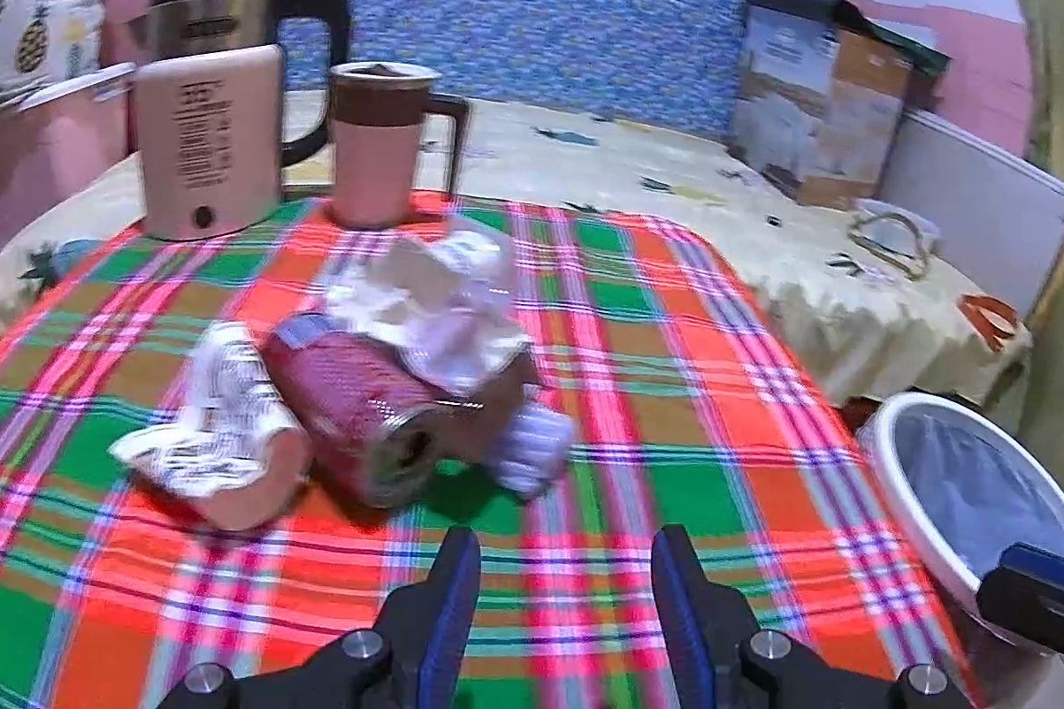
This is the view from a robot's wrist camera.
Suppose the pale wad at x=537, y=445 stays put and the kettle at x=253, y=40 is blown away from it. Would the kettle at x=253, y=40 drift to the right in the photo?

no

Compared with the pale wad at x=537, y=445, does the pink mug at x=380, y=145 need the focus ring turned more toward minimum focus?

no

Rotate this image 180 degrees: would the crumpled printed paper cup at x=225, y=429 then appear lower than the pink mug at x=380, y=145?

no

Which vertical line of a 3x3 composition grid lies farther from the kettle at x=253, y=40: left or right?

right

